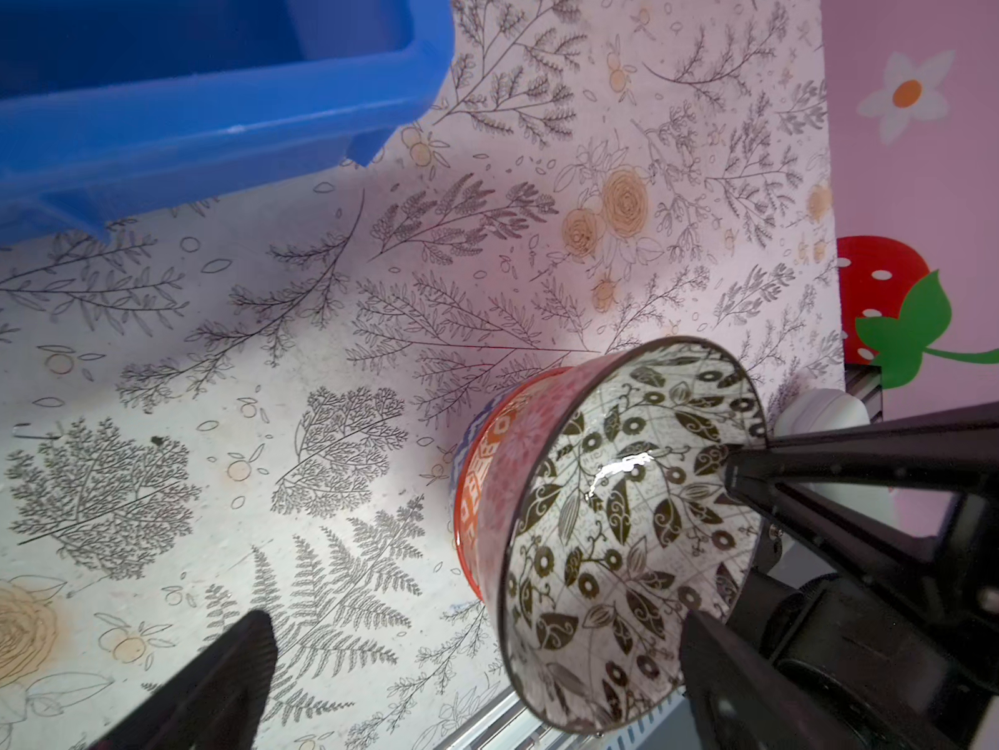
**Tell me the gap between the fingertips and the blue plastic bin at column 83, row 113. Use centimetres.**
12.8 centimetres

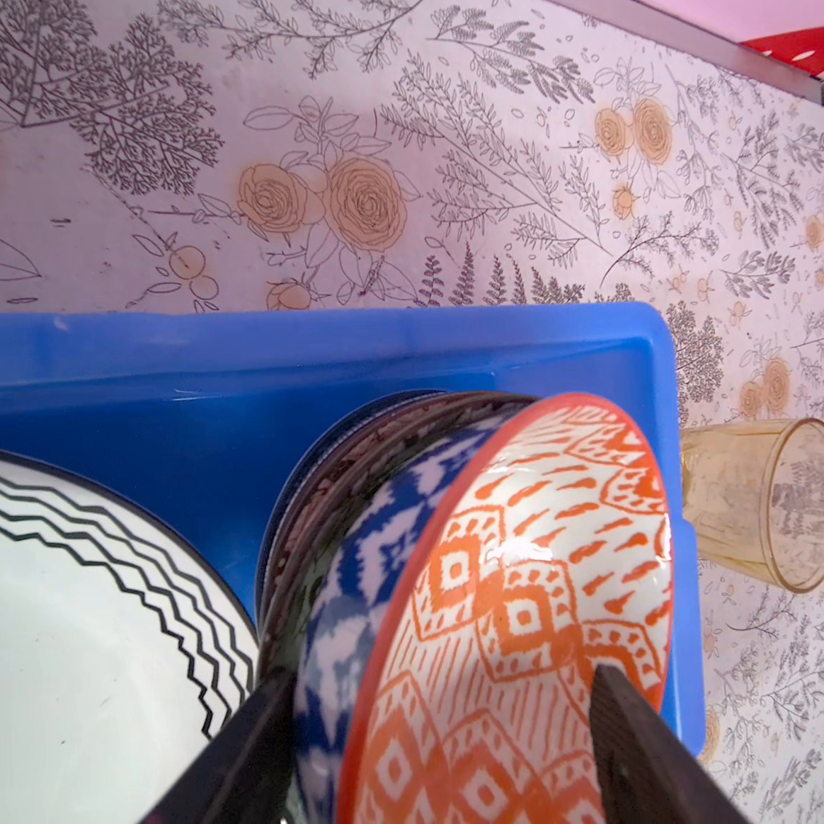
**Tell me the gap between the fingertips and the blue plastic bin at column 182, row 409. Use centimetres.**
13.9 centimetres

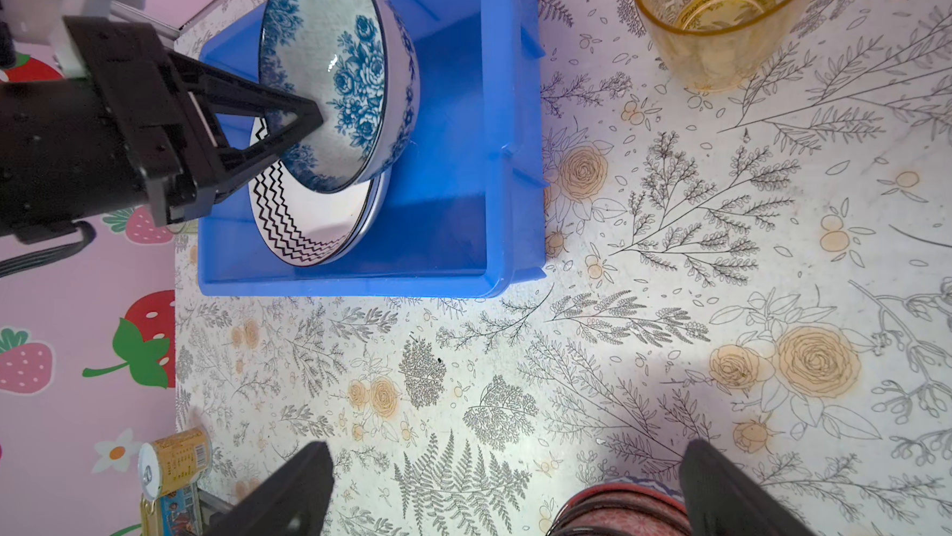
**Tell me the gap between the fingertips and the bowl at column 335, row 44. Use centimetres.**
25.4 centimetres

